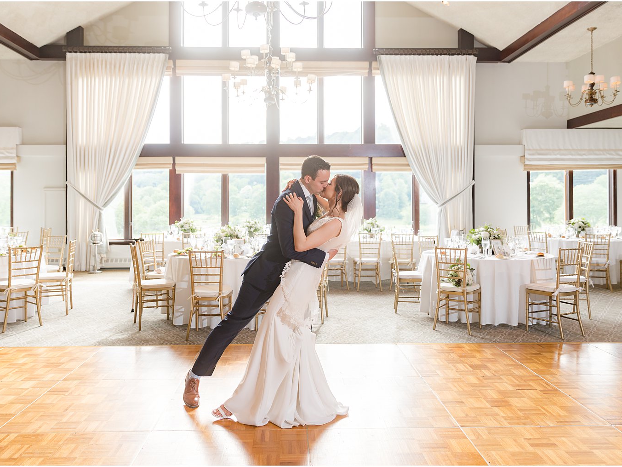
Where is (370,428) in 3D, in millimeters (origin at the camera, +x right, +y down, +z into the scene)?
(373, 1228, 3023)

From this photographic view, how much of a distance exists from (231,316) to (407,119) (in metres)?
8.42

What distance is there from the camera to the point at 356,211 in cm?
300

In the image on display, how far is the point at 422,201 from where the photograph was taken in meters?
11.1

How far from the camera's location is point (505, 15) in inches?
361

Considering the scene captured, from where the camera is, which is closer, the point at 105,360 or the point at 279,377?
the point at 279,377

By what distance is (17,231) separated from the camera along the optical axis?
9932mm

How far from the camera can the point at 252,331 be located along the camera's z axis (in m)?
5.54

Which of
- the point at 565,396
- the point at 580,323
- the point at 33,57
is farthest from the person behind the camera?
the point at 33,57

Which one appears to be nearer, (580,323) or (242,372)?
(242,372)

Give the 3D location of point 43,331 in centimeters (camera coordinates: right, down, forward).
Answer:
(-309, 113, 546)

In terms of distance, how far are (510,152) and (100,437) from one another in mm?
10152

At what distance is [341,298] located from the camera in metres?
7.65

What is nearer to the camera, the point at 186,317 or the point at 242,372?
the point at 242,372

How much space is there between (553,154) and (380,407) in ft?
30.4

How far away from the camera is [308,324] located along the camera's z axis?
311cm

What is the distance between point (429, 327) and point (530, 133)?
22.5ft

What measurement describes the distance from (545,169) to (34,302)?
10260 mm

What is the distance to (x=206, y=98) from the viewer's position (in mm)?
10871

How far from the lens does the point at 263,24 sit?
10869 mm

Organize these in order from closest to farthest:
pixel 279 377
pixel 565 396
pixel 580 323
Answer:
pixel 279 377, pixel 565 396, pixel 580 323

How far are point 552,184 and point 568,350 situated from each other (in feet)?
24.4

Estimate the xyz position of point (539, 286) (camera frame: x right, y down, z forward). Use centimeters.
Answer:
(265, 62, 562)
